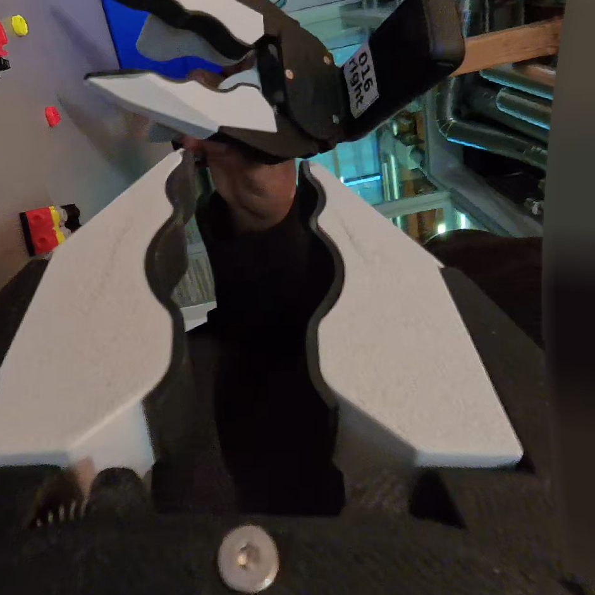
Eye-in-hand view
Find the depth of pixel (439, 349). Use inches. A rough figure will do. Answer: It's 3 inches away.
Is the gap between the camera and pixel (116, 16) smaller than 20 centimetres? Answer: no
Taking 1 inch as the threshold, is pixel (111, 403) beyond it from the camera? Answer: yes
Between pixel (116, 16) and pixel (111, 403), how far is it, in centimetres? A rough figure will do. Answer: I'd say 37 centimetres.
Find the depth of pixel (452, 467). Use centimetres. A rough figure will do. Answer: The depth is 7 centimetres.
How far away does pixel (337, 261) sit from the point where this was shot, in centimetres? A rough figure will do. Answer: About 10 centimetres.
